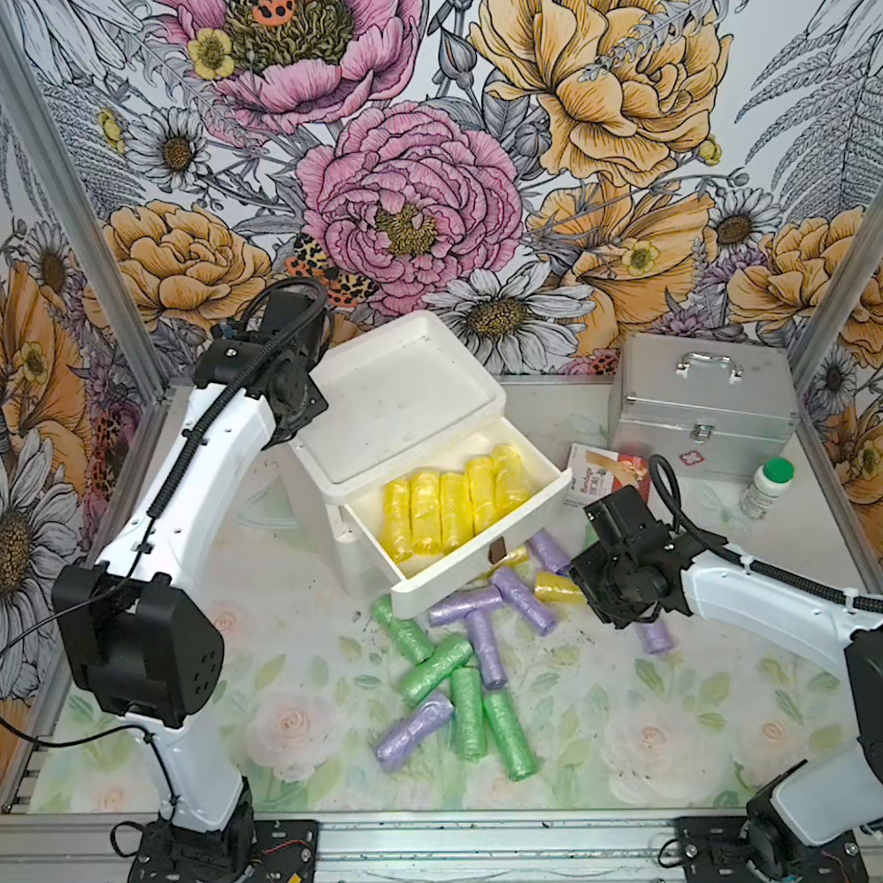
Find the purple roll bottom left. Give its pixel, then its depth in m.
(437, 709), 0.833 m
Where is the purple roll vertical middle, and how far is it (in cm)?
(479, 627), 90.7 cm
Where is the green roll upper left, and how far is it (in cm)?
(412, 636), 89.5 cm
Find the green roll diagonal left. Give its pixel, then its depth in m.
(452, 655), 0.880 m
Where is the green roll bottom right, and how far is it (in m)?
(514, 745), 0.814 m
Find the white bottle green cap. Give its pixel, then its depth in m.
(772, 478), 0.984 m
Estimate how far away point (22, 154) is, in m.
0.894
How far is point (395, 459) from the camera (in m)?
0.811
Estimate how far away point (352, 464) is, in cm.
80.4
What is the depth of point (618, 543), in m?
0.743
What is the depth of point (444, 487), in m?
0.856
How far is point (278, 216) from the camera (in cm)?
102.1
